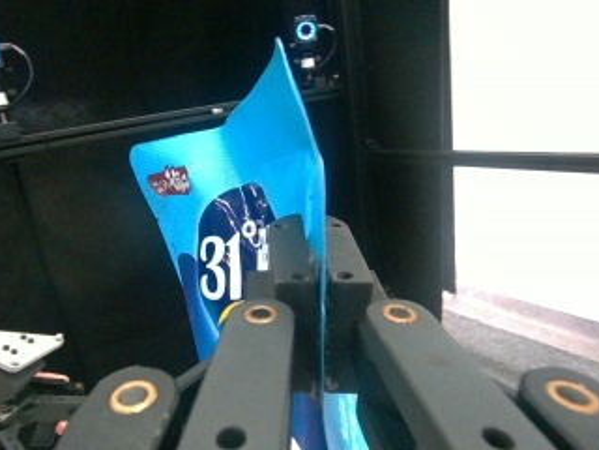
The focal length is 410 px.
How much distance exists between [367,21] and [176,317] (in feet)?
3.798

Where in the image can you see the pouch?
(249, 225)

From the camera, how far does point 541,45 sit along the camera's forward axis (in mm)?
1422

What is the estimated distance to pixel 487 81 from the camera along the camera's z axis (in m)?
1.586

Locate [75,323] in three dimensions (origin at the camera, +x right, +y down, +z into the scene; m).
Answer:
(-0.646, 0.285, 1.130)

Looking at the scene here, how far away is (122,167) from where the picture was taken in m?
1.109

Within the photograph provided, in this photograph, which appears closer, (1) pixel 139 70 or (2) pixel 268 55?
(1) pixel 139 70

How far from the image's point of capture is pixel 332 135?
57.78 inches

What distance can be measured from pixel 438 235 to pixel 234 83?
814mm

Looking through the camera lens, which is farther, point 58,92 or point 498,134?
point 498,134

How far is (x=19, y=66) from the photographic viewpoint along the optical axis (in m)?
0.954

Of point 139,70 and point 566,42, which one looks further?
point 566,42

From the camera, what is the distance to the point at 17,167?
0.975 metres

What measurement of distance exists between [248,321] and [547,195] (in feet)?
5.784

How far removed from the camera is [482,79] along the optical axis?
1.598 metres

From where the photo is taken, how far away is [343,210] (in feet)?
5.107

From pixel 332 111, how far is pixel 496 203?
80.4cm

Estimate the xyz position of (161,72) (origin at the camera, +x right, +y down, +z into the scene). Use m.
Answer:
(-0.394, -0.438, 1.138)
